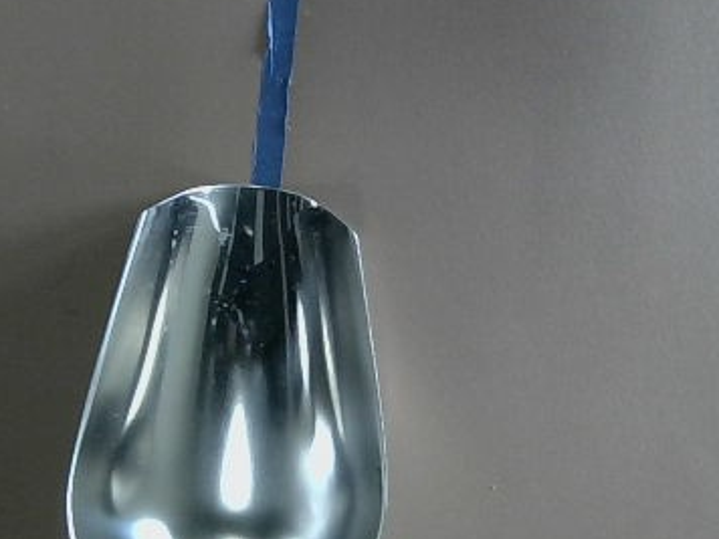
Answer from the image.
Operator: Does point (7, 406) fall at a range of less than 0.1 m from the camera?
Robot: no
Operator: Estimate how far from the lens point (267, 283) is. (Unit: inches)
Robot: 12.0 in
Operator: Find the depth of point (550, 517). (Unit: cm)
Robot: 33.0 cm
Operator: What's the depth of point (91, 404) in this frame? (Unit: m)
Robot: 0.286 m
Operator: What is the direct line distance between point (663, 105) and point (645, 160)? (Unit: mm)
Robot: 19 mm
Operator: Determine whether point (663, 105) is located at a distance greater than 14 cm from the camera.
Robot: yes
